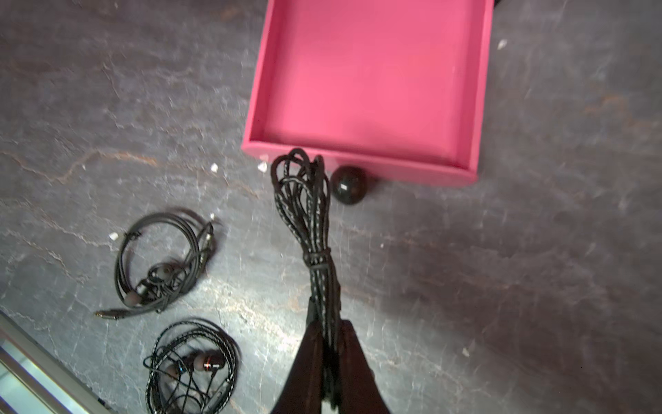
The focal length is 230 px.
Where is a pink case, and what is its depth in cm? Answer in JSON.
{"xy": [371, 72], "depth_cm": 20.8}
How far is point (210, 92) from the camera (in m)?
0.238
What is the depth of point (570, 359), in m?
0.169
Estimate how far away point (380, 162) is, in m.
0.158
